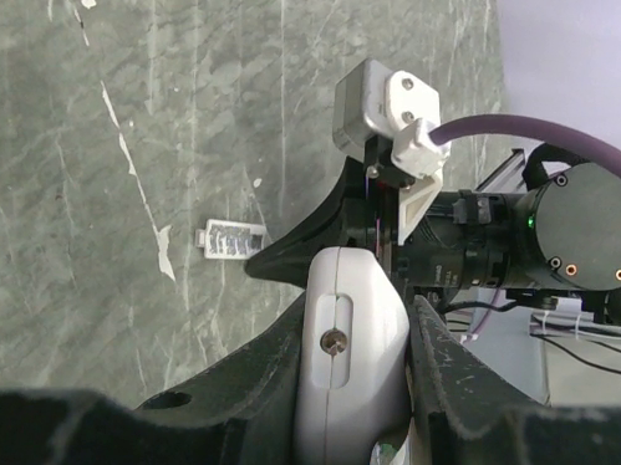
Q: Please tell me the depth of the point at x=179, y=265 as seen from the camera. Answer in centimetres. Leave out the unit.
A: 33.2
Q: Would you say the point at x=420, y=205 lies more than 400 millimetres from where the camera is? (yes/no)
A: no
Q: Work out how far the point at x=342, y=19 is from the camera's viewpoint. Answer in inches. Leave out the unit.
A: 17.4
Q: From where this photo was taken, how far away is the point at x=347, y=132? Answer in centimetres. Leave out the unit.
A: 23.7
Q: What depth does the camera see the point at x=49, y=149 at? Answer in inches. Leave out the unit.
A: 10.8
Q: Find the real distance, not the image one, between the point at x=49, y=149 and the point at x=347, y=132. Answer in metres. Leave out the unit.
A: 0.143
